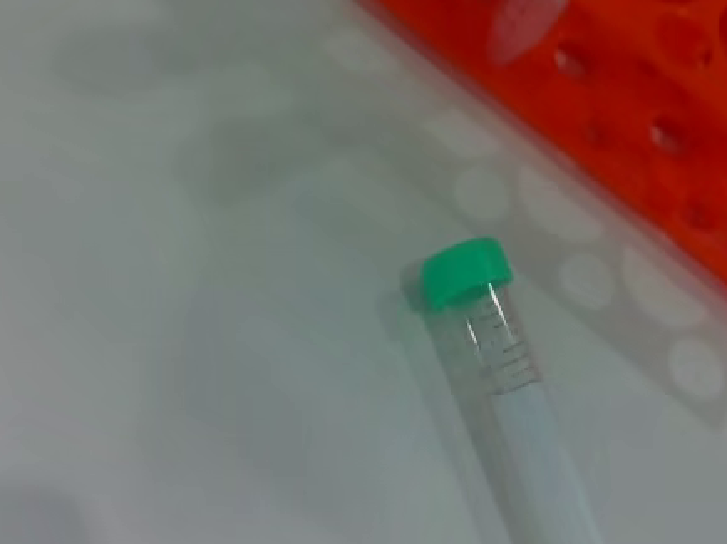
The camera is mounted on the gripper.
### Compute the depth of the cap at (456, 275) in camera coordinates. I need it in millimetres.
roughly 237 millimetres

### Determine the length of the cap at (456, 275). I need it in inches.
roughly 0.8 inches

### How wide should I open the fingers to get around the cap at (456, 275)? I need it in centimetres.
roughly 1.3 centimetres

